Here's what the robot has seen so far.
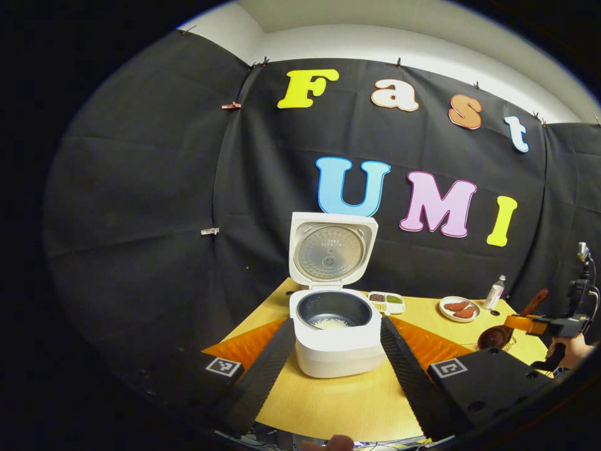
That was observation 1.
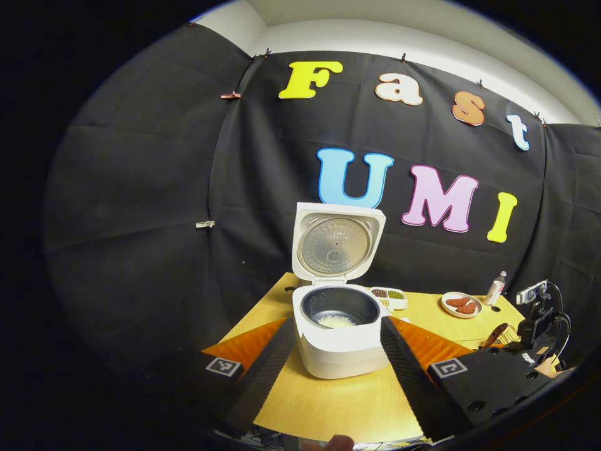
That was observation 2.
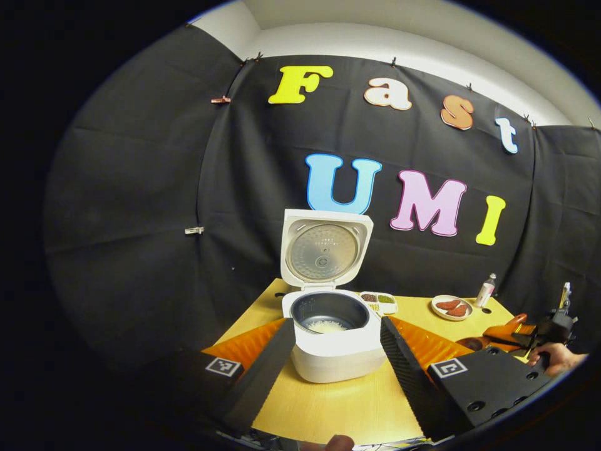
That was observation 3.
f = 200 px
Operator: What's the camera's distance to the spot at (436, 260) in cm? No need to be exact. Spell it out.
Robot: Seventy-nine centimetres
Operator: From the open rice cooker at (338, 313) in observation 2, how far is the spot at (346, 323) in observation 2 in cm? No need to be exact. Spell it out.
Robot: Five centimetres
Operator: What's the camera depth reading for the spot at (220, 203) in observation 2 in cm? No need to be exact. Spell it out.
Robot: Ninety-one centimetres
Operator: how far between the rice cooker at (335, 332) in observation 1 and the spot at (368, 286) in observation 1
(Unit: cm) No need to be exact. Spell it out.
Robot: Sixty centimetres
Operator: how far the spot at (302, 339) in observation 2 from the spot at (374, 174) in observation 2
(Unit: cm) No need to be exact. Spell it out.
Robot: Seventy-three centimetres
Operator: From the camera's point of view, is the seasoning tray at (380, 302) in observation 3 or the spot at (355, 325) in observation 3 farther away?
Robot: The seasoning tray at (380, 302) in observation 3
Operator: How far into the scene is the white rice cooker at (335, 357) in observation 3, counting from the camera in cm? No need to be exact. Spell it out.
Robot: Twenty-eight centimetres
